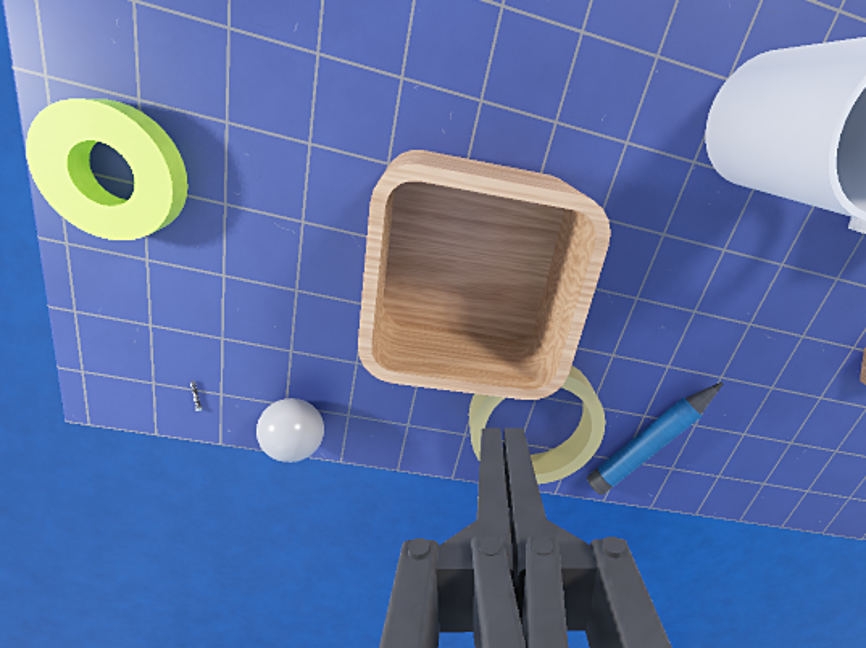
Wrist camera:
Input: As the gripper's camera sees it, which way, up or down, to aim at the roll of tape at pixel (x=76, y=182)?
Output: Up.
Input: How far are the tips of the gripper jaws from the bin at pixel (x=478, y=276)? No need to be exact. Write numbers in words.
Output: Nineteen centimetres.
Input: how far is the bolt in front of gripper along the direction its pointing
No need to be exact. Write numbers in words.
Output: Seventeen centimetres.
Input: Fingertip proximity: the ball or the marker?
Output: The ball.
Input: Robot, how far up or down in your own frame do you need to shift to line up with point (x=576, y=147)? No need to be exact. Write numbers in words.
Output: Up: seven centimetres.
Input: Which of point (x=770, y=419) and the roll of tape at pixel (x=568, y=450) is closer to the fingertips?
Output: The roll of tape at pixel (x=568, y=450).
